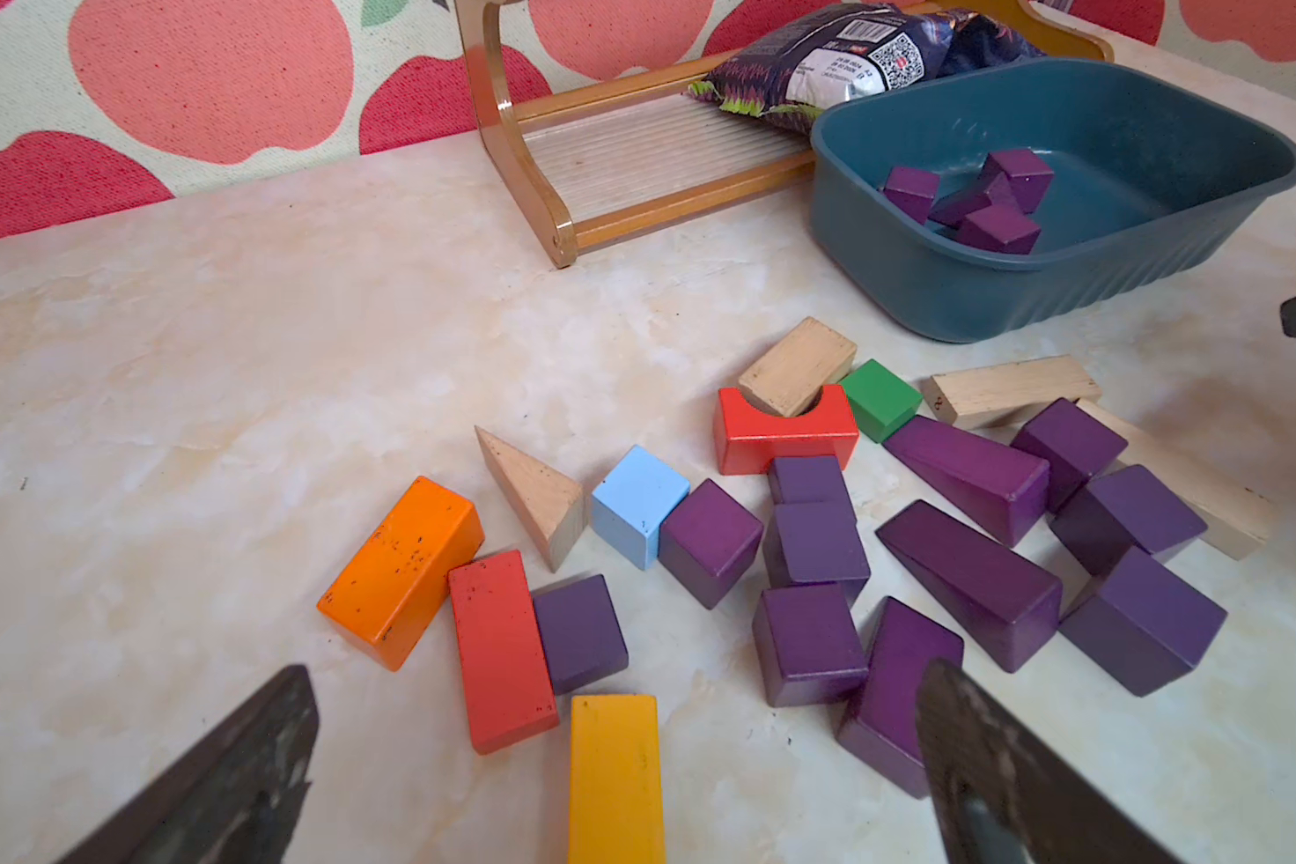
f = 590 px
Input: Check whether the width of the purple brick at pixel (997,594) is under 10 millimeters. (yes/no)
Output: No
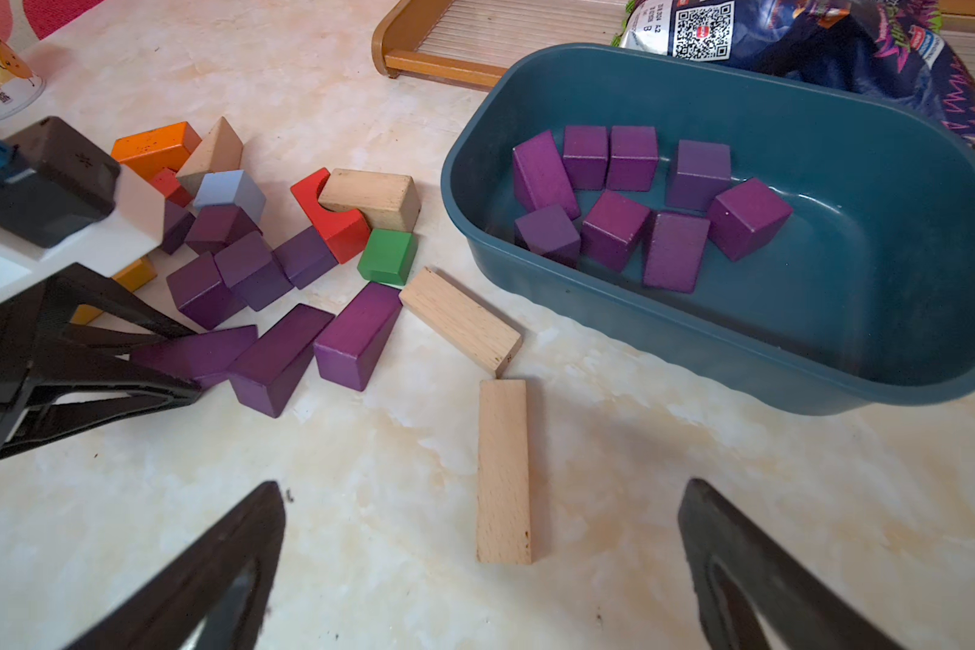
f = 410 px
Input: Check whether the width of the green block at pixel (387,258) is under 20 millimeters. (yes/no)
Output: No
